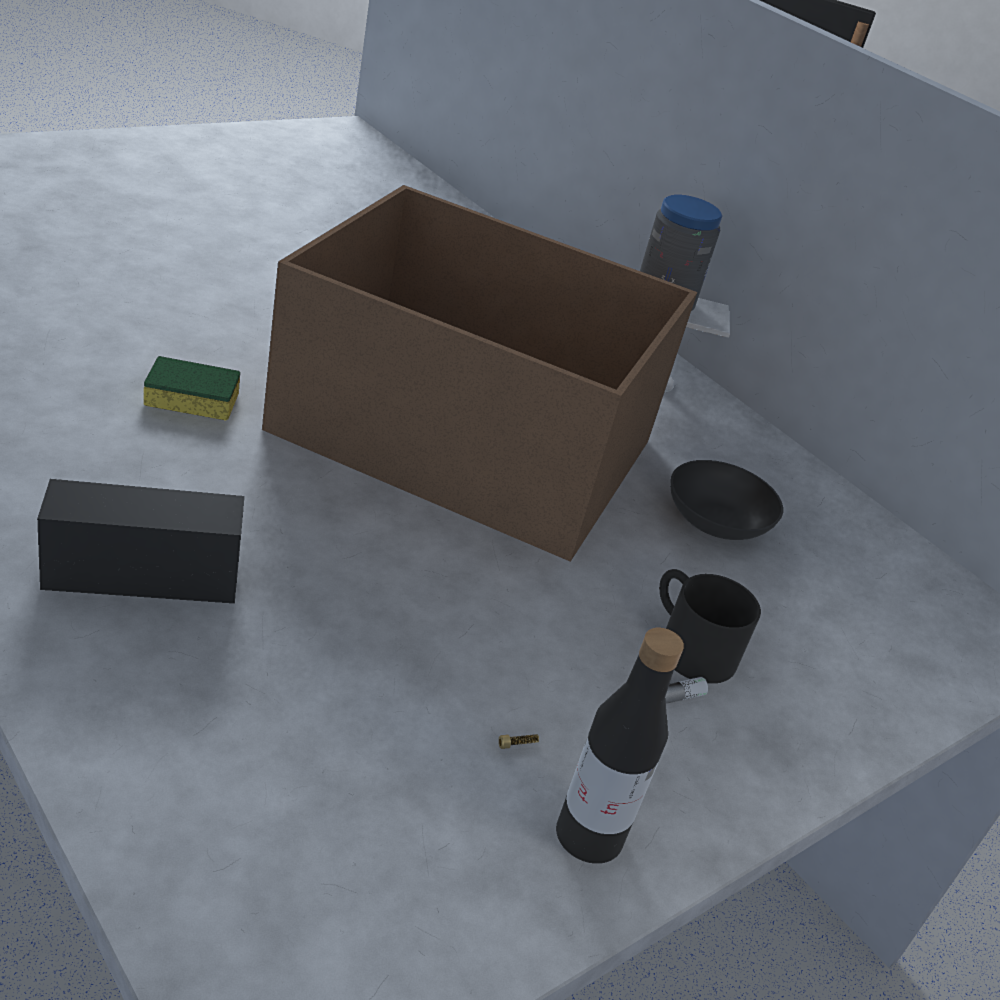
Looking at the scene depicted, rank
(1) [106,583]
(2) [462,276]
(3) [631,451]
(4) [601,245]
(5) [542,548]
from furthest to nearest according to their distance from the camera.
1. (4) [601,245]
2. (2) [462,276]
3. (3) [631,451]
4. (5) [542,548]
5. (1) [106,583]

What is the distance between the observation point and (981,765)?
4.958ft

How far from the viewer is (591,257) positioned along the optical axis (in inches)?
56.97

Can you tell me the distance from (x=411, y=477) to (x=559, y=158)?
0.762 m

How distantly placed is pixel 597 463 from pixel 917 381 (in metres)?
0.478

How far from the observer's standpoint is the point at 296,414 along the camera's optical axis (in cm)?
136.8

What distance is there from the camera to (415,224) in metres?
1.520

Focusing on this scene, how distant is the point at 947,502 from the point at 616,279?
49.3cm

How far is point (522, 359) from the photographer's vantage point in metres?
1.213

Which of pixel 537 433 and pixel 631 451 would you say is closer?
pixel 537 433

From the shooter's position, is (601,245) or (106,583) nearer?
(106,583)

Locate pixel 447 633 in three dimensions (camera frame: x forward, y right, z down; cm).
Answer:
(118.5, -5.3, 13.4)

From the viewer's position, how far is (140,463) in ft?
4.279

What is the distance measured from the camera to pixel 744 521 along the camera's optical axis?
4.728 ft

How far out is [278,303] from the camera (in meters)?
1.299

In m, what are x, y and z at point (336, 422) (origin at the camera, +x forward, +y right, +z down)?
(1.350, -0.187, -0.088)

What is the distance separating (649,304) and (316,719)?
678 mm
